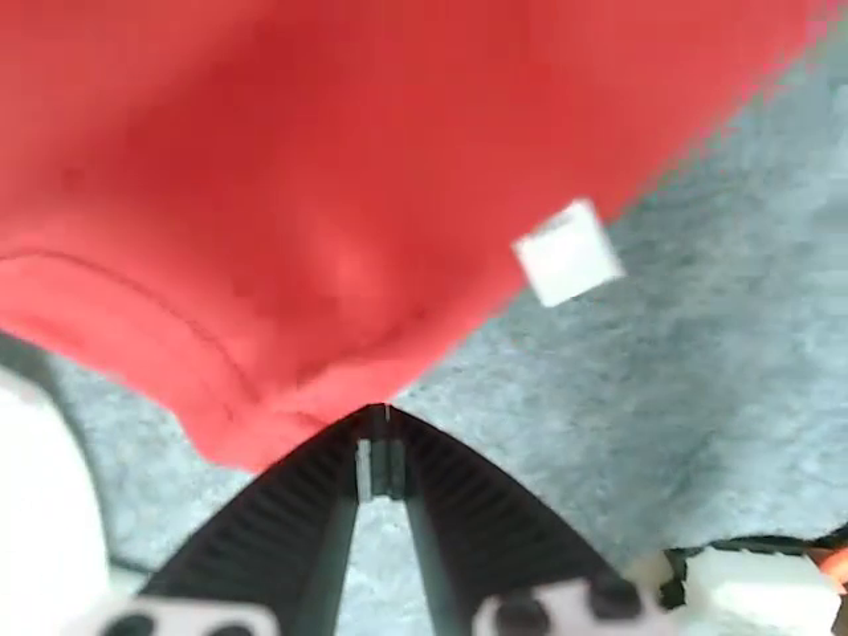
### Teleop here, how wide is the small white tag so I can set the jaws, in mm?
20 mm

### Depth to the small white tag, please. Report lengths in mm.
137 mm

